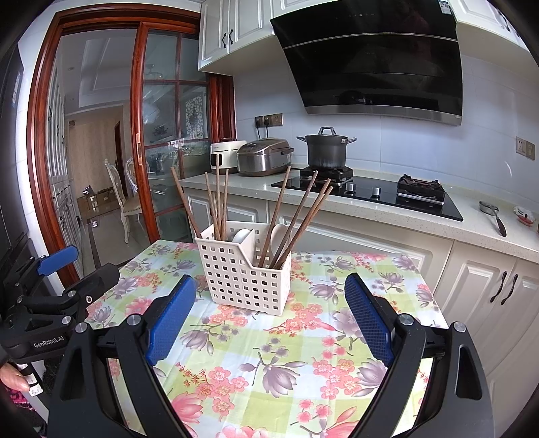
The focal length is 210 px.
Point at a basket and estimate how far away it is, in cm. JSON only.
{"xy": [238, 283], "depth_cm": 34.2}
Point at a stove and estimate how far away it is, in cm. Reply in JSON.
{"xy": [418, 195], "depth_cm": 67.1}
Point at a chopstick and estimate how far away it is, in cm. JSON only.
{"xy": [272, 225], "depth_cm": 36.4}
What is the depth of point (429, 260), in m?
0.532
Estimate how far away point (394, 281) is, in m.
0.410
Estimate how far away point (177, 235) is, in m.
1.599
